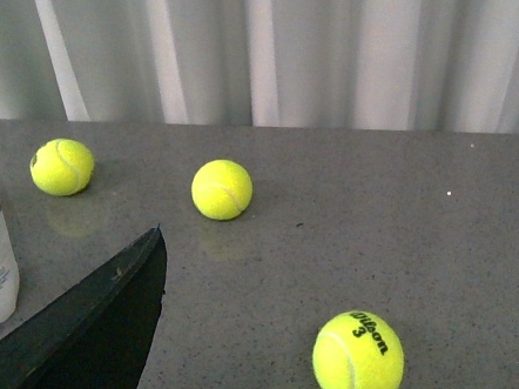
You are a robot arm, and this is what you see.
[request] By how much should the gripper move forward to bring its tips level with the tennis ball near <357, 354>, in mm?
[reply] 126 mm
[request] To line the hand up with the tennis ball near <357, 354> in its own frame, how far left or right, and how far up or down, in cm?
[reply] 2.1 cm to the right, 21.6 cm down
